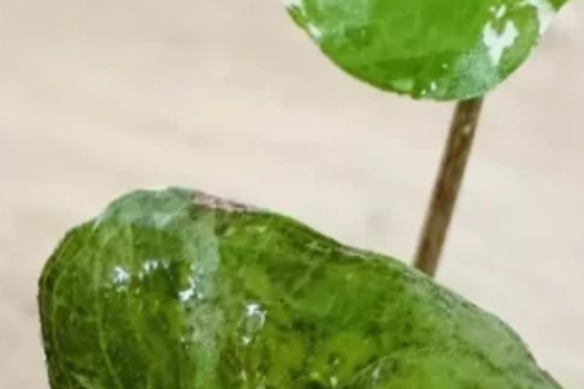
(1) How wide do my fingers need to spread to hold the leaf stem seen at (447,184)? Use meters.
Solution: 0.004 m
(2) So how far away from us is the leaf stem seen at (447,184) in this picture? Use meters.
Solution: 0.363 m
